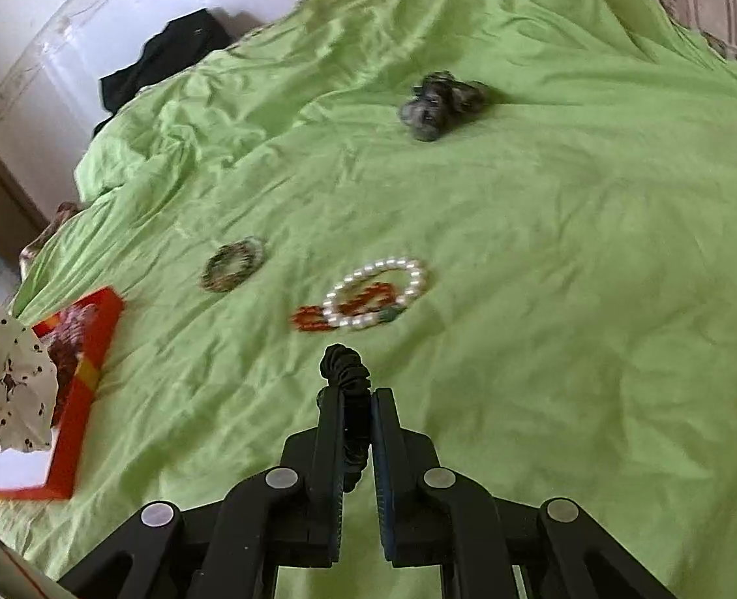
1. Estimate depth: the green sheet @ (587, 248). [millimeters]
235mm.
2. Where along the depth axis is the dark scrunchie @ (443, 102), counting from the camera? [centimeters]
38.9cm.
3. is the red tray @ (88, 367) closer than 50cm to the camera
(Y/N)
Y.
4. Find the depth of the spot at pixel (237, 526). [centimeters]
5.7cm.
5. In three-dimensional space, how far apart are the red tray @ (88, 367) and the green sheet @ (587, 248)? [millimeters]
450mm.
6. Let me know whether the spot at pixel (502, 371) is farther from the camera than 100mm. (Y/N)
Y.
